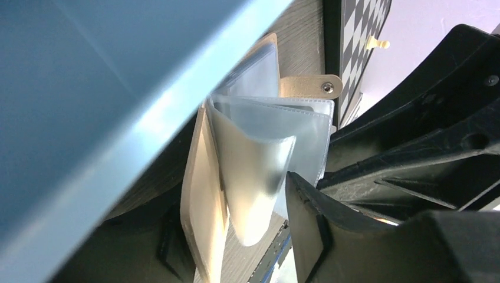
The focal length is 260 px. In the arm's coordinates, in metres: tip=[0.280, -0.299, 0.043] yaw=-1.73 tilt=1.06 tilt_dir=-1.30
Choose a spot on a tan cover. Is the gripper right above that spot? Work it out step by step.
Tan cover: at (203, 201)
Spot straight below the gripper: (205, 159)
Gap right in the image: about -0.047 m
Gap up in the image: about 0.019 m, ignoring height (the point only appears below the landing spot because of the viewpoint)
Image right, in the arm's axes = (cos(yaw), sin(yaw)) = (cos(-1.73), sin(-1.73)) = (-0.159, -0.987)
Image up, in the arm's axes = (-sin(yaw), cos(yaw)) = (0.987, -0.159)
Move = gap right * image right + gap up * image up = -0.047 * (-0.159, -0.987) + 0.019 * (0.987, -0.159) = (0.026, 0.043) m
Goal = tip + move = (0.280, -0.299) + (0.026, 0.043) = (0.306, -0.256) m
Length of the move = sqrt(0.026^2 + 0.043^2) = 0.050 m
Lined up (within 0.02 m)? 0.050 >= 0.02, so no
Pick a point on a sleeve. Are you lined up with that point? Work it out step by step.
Sleeve: at (260, 171)
Spot straight below the gripper: (205, 159)
Gap right in the image: about -0.017 m, ignoring height (the point only appears right of the landing spot because of the viewpoint)
Gap up in the image: about 0.019 m, ignoring height (the point only appears below the landing spot because of the viewpoint)
Image right, in the arm's axes = (cos(yaw), sin(yaw)) = (cos(-1.73), sin(-1.73)) = (-0.159, -0.987)
Image up, in the arm's axes = (-sin(yaw), cos(yaw)) = (0.987, -0.159)
Move = gap right * image right + gap up * image up = -0.017 * (-0.159, -0.987) + 0.019 * (0.987, -0.159) = (0.021, 0.014) m
Goal = tip + move = (0.280, -0.299) + (0.021, 0.014) = (0.301, -0.285) m
Length of the move = sqrt(0.021^2 + 0.014^2) = 0.025 m
Lined up (within 0.02 m)? 0.025 >= 0.02, so no
